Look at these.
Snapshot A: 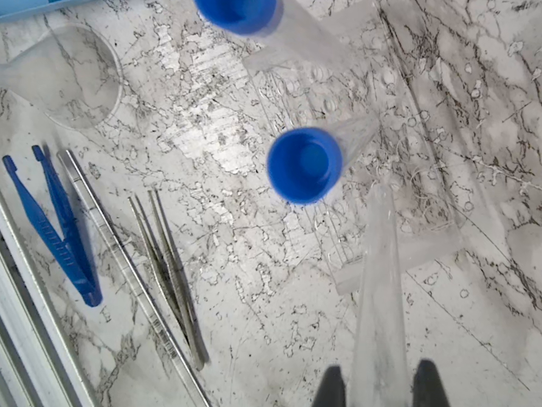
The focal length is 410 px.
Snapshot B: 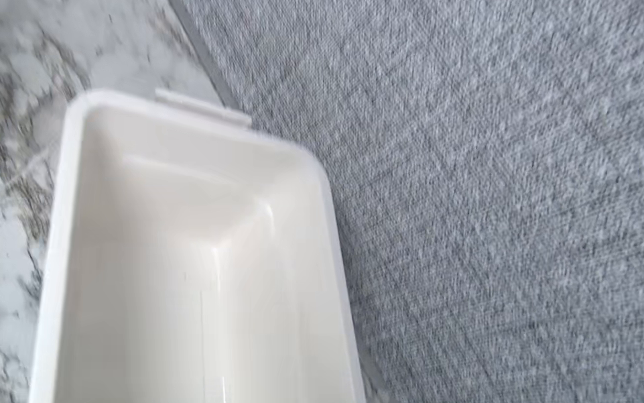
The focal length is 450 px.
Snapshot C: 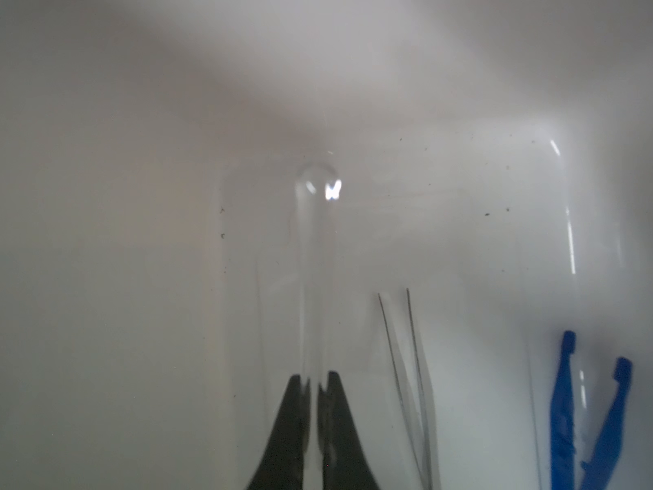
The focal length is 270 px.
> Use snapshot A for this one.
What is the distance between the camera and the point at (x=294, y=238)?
The camera is 271 mm from the point at (x=294, y=238).
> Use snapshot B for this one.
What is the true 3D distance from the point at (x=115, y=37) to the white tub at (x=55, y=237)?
That's roughly 394 mm.
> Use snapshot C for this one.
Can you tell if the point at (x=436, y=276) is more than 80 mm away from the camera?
yes
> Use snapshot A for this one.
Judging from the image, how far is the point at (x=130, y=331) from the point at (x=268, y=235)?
Around 121 mm.
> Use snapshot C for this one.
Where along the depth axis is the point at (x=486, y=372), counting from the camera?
The depth is 142 mm.
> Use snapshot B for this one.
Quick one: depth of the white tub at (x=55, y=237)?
Depth: 245 mm.
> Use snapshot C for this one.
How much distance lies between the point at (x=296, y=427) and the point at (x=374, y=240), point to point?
Approximately 92 mm.
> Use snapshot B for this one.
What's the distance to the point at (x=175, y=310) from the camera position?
Roughly 453 mm.
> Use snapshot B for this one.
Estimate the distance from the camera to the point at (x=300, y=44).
Estimated at 600 mm.
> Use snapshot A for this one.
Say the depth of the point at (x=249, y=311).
It's about 294 mm away.
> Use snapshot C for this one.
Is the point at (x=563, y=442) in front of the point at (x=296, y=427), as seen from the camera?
no
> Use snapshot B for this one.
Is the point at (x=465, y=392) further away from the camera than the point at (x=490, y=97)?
yes
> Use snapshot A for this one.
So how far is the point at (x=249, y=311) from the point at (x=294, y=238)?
Approximately 58 mm.
